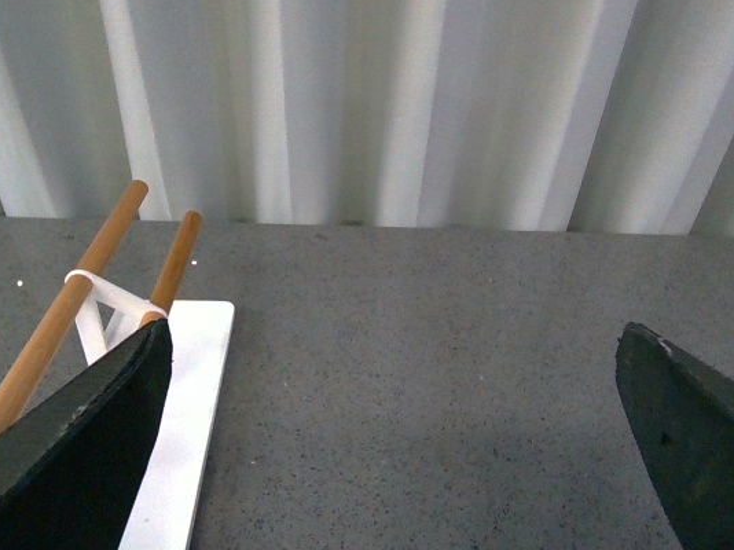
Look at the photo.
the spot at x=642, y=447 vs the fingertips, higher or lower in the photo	Lower
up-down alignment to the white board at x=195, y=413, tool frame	Down 25.7 cm
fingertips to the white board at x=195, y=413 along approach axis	20.9 cm
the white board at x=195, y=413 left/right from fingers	Left 11.6 cm
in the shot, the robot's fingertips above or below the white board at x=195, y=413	Above
